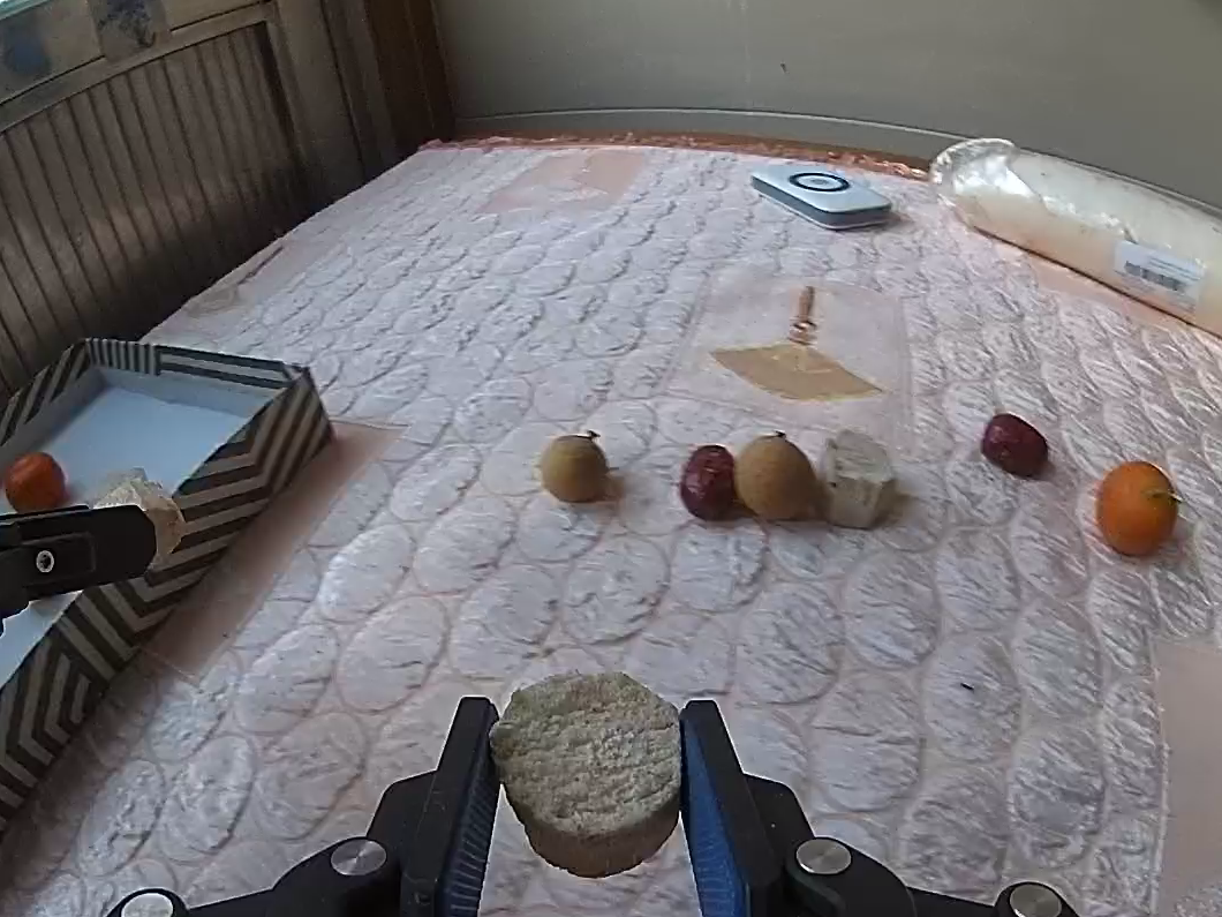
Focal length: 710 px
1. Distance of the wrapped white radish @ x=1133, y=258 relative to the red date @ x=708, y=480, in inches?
Roughly 12.6 inches in a straight line.
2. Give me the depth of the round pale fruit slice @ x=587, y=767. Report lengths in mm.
It's about 108 millimeters away.
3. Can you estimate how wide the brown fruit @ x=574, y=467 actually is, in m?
Just about 0.024 meters.
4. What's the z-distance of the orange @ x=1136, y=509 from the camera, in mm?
The depth is 184 millimeters.
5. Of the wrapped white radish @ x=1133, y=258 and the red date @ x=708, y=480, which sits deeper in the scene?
The more distant is the wrapped white radish.
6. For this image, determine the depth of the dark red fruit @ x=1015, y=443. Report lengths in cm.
It's roughly 22.5 centimeters from the lens.
